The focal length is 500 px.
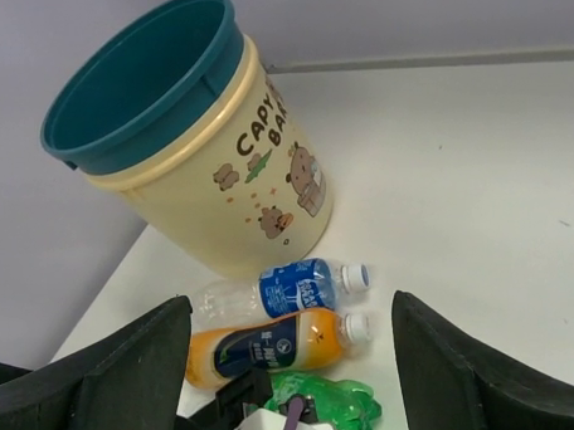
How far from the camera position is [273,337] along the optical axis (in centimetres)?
50.9

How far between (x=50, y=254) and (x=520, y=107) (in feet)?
2.331

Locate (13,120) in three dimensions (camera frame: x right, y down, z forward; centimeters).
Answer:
(-38.7, -13.4, 72.4)

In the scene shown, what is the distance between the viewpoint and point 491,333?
454mm

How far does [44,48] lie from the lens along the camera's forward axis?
29.13 inches

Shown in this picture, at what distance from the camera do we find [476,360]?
0.090 m

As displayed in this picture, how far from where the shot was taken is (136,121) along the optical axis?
436 millimetres

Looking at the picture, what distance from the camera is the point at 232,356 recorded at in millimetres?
525

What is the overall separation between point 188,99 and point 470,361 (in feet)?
1.324

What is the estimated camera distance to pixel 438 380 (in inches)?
3.77

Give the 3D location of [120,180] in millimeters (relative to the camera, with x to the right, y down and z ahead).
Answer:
(-162, -33, 493)

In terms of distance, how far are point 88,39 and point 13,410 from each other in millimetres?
819

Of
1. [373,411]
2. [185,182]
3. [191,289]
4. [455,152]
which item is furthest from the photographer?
[191,289]

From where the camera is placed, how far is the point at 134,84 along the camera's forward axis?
641mm

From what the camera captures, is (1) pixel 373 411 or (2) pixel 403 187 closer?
(1) pixel 373 411

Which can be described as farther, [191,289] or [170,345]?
[191,289]

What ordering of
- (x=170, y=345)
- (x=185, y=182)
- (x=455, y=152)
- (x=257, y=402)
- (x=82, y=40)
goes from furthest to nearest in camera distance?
(x=82, y=40), (x=455, y=152), (x=185, y=182), (x=257, y=402), (x=170, y=345)

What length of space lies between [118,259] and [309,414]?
2.145 feet

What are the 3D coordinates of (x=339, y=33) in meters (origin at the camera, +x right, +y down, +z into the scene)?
(0.089, -0.305, 0.849)

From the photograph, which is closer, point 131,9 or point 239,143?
point 239,143

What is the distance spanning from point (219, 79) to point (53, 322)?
0.549m

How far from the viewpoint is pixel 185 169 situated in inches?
19.18

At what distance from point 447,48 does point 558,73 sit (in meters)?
0.186
